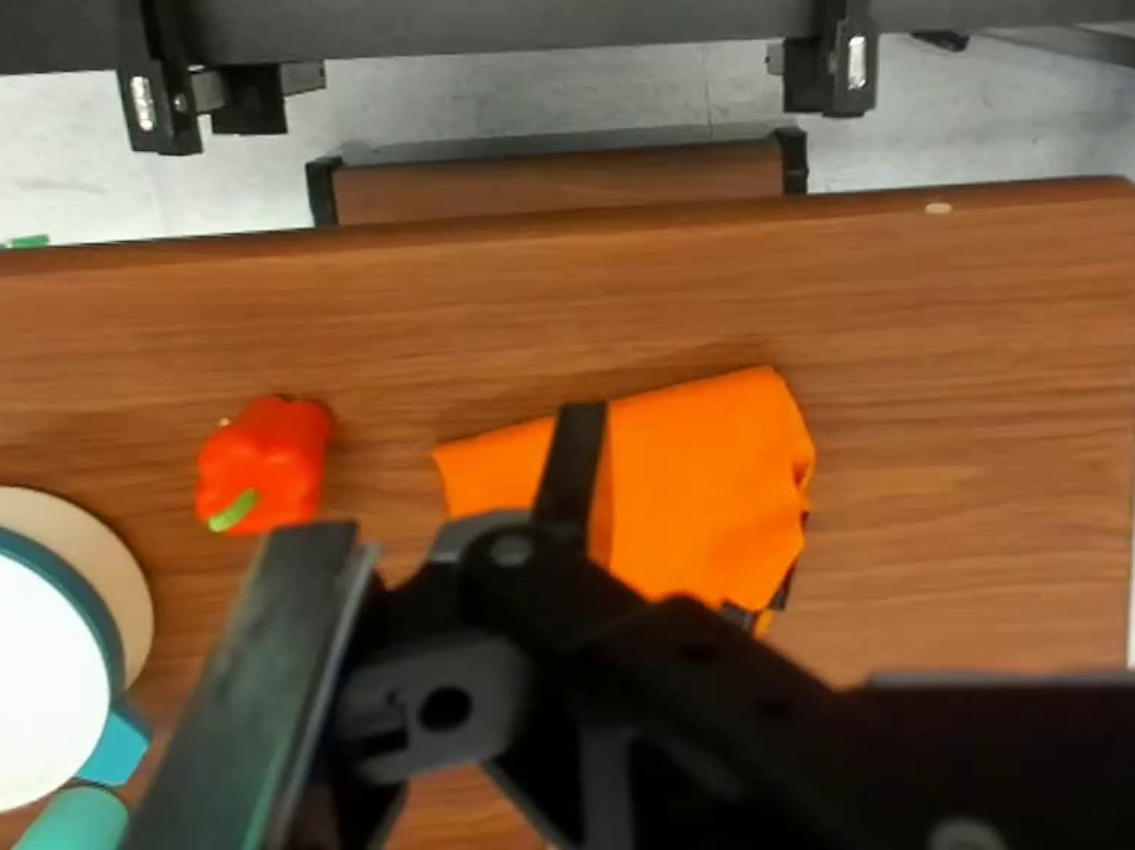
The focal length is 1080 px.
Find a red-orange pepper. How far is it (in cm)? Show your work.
Location: (262, 455)
Endpoints: (251, 533), (270, 397)
Span in pixels = √((270 − 251)² + (533 − 397)²) = 137 px
True span ≈ 5.5 cm
Depth = focal length × true span ÷ span in pixels = 1080 × 5.5 ÷ 137 = 43.4 cm
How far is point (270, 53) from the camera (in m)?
0.421
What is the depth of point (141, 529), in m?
0.464
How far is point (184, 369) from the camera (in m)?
0.447
